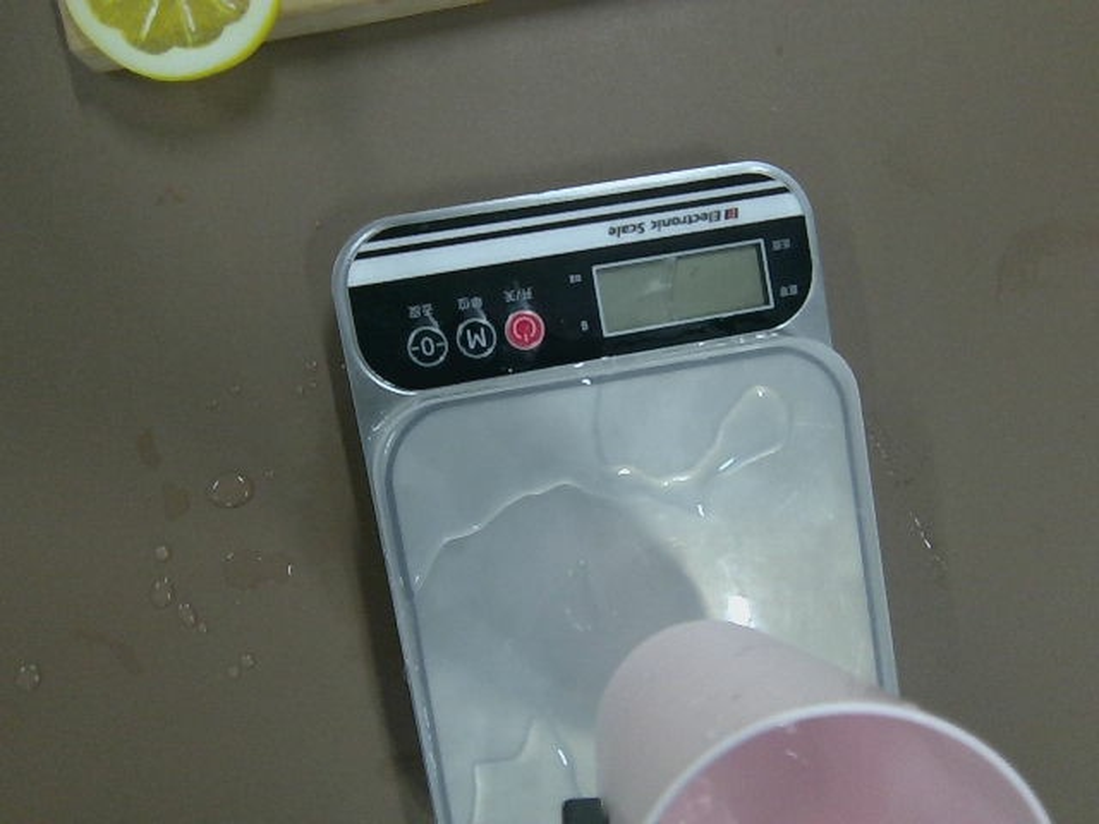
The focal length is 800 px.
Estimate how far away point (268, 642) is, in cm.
25.4
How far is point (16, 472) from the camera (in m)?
0.241
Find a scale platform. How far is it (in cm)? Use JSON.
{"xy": [608, 412], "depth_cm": 22.7}
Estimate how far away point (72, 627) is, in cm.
24.6
